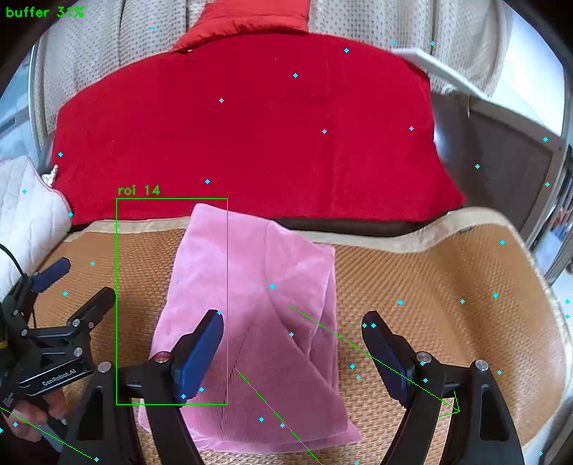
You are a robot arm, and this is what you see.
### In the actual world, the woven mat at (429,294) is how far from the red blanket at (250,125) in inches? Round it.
They're about 20 inches apart.

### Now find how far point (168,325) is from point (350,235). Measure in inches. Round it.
Roughly 15 inches in a straight line.

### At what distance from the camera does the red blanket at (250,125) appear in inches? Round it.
Approximately 17 inches.

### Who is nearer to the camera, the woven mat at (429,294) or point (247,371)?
Should be point (247,371).

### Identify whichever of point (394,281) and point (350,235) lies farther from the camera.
Point (350,235) is the farther one.

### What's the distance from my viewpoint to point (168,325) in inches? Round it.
The camera is 7 inches from point (168,325).

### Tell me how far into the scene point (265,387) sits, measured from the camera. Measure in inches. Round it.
Maybe 6 inches.

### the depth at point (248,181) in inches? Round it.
Roughly 17 inches from the viewpoint.

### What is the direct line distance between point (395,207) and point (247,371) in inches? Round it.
Just about 17 inches.

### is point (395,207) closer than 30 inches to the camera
Yep

